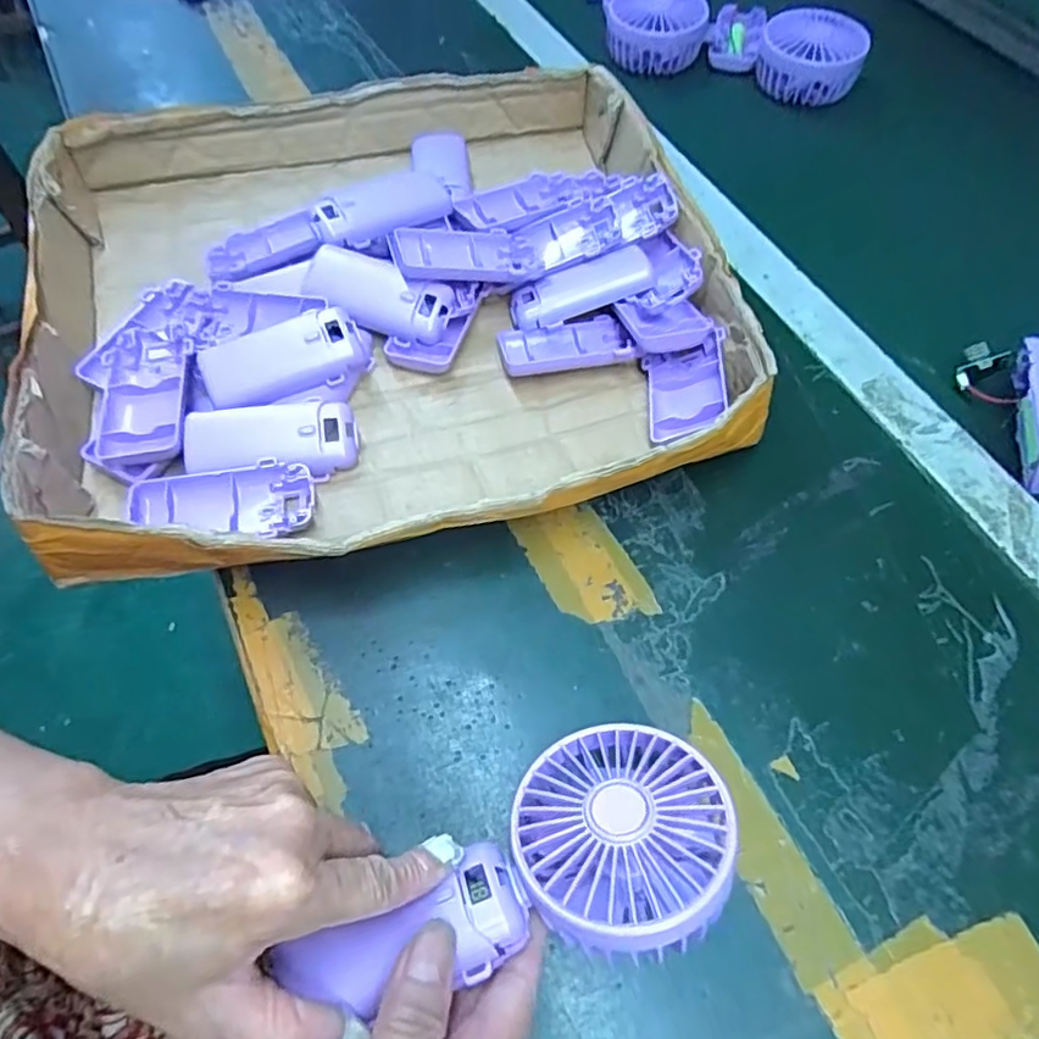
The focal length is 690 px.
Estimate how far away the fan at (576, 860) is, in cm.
27.1
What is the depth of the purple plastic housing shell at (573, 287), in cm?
45.1
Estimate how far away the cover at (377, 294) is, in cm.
42.9
